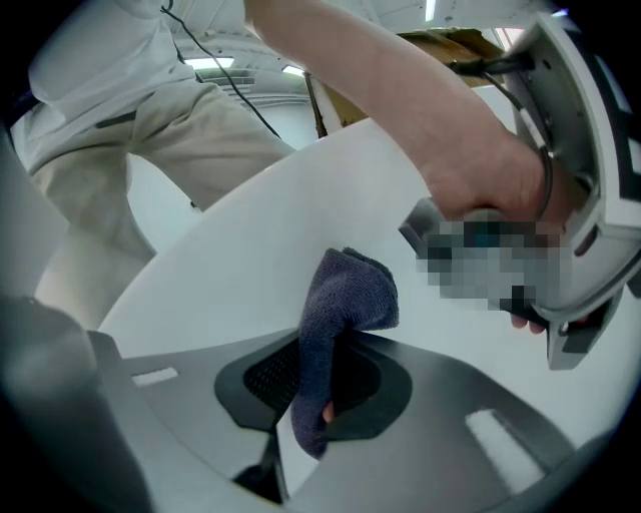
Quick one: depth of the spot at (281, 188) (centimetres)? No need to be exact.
Approximately 10 centimetres.

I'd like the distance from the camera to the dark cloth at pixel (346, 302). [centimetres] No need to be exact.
Around 8 centimetres.

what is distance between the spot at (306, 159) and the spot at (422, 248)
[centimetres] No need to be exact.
I get 10 centimetres.

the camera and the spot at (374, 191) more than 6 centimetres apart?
Yes.

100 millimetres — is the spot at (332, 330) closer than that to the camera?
Yes.

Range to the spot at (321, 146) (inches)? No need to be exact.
I'd say 4 inches.

